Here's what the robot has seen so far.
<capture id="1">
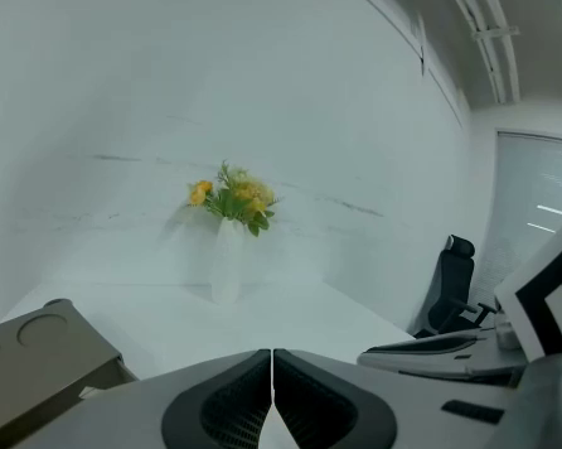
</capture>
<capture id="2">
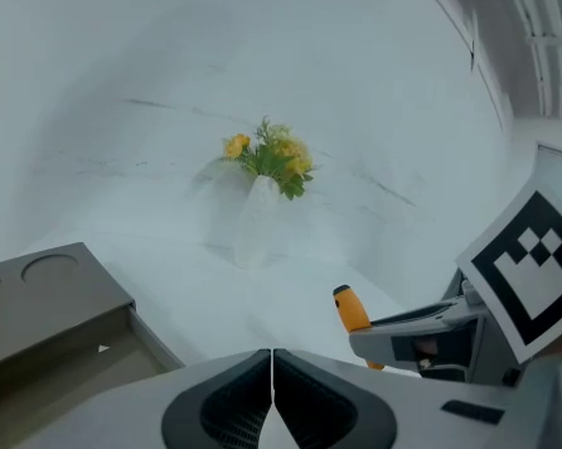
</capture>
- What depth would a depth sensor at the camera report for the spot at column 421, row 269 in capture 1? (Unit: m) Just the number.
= 1.186
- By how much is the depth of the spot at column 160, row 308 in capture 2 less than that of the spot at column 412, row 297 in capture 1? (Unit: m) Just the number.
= 0.977
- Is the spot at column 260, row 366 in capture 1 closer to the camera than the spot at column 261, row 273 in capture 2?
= yes
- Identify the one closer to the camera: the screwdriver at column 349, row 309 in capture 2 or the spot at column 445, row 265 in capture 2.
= screwdriver at column 349, row 309 in capture 2
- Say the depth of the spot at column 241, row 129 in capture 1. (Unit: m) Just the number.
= 0.457
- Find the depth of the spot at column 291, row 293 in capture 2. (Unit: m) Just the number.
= 0.407
